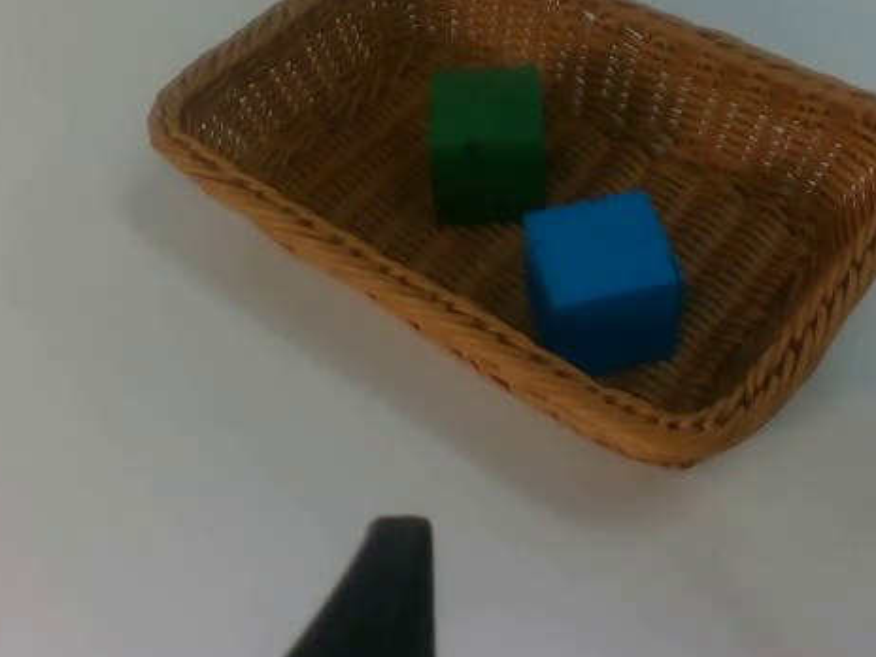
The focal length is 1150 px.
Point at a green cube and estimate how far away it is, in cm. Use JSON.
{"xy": [488, 142], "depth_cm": 48.1}
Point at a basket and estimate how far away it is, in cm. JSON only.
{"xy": [287, 227], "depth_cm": 45.5}
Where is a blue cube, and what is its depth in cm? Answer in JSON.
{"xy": [605, 280], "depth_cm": 42.9}
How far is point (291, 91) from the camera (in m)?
0.553
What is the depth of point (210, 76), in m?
0.514
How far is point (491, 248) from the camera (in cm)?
51.2
